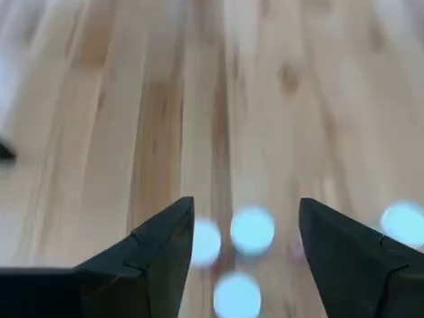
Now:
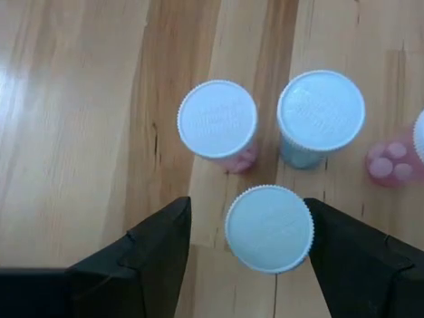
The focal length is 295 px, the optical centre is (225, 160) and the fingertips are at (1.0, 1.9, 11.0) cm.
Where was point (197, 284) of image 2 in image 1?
out of view
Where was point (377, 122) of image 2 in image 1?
[288, 228]
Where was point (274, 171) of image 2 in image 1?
[233, 264]
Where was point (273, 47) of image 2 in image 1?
[219, 181]
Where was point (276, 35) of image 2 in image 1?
[220, 172]
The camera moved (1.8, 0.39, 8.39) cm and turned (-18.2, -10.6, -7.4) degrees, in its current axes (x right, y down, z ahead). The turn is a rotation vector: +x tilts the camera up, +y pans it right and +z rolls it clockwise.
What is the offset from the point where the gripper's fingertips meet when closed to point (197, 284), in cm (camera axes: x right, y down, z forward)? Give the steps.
In image 1: out of view, so can't triangulate
Depth by eye ≈ 14.5 cm
Right of the camera = (x − centre x) × depth / focal length = (197 − 225) × 14.5 / 295 = -1.4 cm
Down from the camera = (y − centre y) × depth / focal length = (284 − 160) × 14.5 / 295 = 6.1 cm
Offset = (right, down, depth) − fingertips = (-1.4, 6.1, 14.5) − (1.0, 1.9, 11.0) = (-2.4, 4.2, 3.5) cm
Between the fingers? no
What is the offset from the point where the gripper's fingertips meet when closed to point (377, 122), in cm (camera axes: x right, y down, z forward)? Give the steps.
In image 1: (288, 228)
Lens distortion: small, but the parallax is too slight for a reliable depth
Depth by eye ≈ 14.5 cm
Right of the camera = (x − centre x) × depth / focal length = (377 − 225) × 14.5 / 295 = 7.5 cm
Down from the camera = (y − centre y) × depth / focal length = (122 − 160) × 14.5 / 295 = -1.9 cm
Offset = (right, down, depth) − fingertips = (7.5, -1.9, 14.5) − (1.0, 1.9, 11.0) = (6.5, -3.8, 3.5) cm
Between the fingers? no
